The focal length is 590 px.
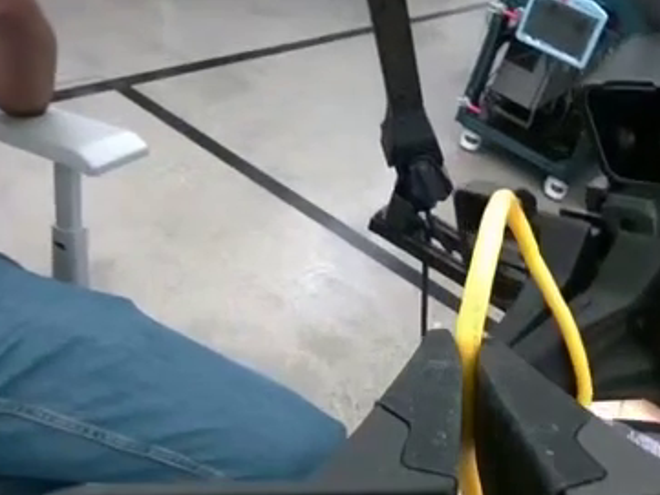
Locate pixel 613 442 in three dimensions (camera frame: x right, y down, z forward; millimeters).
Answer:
(32, 22, 63)

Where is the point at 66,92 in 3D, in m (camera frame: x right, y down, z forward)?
(-0.970, -0.580, 2.367)

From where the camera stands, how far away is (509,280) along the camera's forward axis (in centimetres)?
27.1

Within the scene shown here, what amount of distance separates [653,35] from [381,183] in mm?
2122

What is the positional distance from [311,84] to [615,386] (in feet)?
9.175

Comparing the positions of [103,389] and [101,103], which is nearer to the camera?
[103,389]

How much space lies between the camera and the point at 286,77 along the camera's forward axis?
2849mm

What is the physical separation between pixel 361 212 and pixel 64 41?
5.000 ft

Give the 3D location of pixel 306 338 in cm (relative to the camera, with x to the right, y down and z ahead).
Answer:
(-5.9, 24.8, 162.4)

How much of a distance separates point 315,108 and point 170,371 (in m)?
2.143

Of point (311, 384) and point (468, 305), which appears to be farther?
point (311, 384)

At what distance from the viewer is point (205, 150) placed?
2.236 meters

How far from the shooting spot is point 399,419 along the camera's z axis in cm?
7.1

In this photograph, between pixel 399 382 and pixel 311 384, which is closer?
pixel 399 382

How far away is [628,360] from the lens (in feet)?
0.613

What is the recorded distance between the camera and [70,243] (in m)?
0.975

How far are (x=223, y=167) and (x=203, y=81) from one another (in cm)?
67.0

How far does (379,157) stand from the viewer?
2.459 metres

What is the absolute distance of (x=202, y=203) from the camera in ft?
6.540

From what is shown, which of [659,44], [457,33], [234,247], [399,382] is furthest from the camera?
[457,33]

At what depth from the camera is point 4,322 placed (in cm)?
67.7

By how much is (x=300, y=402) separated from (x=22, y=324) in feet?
1.014

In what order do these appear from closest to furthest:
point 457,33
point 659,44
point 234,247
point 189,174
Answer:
point 659,44
point 234,247
point 189,174
point 457,33
